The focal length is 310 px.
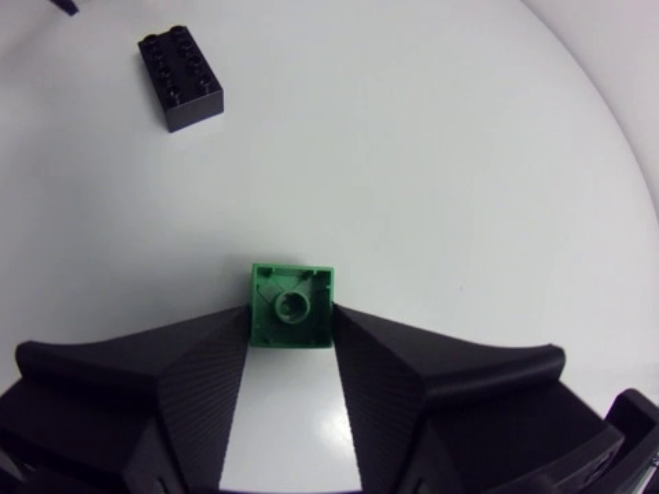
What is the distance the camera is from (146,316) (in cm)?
11.6

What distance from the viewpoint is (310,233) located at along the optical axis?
0.146m

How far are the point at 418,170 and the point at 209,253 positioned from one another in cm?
12.2

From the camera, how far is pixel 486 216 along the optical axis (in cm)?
18.2

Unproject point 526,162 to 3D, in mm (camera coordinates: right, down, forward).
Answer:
(163, -65, 212)

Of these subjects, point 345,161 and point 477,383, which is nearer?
point 477,383

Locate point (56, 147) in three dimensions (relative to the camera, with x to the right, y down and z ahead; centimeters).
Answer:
(-14.7, -5.3, 11.5)

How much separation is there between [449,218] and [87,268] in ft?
0.628

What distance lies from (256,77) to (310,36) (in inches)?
2.32

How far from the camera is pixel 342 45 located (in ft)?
0.602

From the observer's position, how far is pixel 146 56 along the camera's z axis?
0.412 feet

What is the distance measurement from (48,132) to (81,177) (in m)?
0.046

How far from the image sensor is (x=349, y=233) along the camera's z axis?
0.497ft

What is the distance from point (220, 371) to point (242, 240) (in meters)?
0.075

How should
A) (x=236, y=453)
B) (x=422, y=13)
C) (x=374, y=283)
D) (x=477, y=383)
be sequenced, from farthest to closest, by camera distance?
(x=422, y=13) → (x=374, y=283) → (x=236, y=453) → (x=477, y=383)

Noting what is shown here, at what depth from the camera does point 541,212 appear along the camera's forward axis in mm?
204

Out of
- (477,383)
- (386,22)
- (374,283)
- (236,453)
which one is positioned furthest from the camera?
(386,22)

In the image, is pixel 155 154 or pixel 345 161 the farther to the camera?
pixel 345 161

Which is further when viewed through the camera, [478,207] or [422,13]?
[422,13]

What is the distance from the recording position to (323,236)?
0.147 meters

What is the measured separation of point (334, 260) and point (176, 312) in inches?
2.97

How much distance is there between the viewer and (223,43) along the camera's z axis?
6.22 inches

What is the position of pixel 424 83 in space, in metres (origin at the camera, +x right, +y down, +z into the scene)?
(0.072, -0.116, 0.196)
